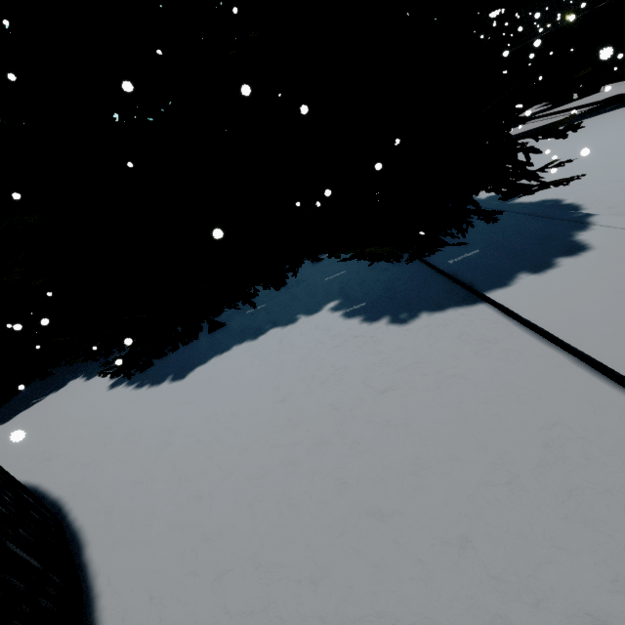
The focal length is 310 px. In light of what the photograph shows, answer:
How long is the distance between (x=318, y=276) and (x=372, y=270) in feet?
6.33

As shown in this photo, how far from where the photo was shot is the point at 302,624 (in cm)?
239

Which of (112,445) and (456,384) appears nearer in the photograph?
(456,384)

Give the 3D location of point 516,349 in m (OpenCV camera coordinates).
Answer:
(2.58, 0.46, 3.96)

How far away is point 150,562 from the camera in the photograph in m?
3.36

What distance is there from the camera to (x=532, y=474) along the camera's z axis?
2670mm

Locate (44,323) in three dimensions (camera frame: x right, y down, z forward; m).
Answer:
(-5.12, 0.21, 5.96)

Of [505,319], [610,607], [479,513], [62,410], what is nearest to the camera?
[610,607]

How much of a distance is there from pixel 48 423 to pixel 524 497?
33.4 ft

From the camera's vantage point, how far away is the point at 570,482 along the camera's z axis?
2506 millimetres

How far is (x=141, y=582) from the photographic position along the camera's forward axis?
3225 mm

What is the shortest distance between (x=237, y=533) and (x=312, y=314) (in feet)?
15.5

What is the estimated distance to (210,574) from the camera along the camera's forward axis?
9.87ft

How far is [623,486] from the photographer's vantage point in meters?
2.36

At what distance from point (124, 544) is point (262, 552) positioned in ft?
6.44

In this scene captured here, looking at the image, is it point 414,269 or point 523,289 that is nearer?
point 523,289

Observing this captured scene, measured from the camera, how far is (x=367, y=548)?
267 cm

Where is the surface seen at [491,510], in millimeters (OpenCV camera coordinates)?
(1469, 1622, 2562)

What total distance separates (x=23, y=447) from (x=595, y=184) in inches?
593

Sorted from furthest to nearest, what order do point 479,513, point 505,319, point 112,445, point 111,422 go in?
point 111,422 > point 112,445 > point 505,319 > point 479,513

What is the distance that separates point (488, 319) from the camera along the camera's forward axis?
466cm

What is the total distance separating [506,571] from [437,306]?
3960 millimetres

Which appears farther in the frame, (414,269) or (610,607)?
(414,269)
